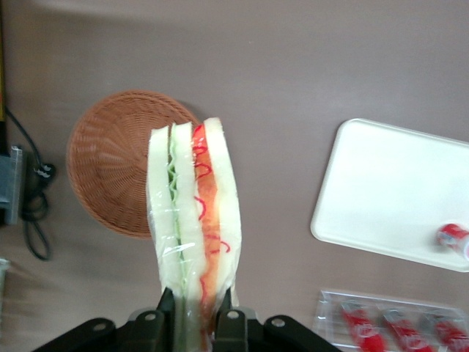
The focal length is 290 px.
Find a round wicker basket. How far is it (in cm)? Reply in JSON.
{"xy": [108, 143], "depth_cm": 58.7}
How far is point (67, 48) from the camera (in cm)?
57.2
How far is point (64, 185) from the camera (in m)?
0.62
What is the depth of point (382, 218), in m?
0.60
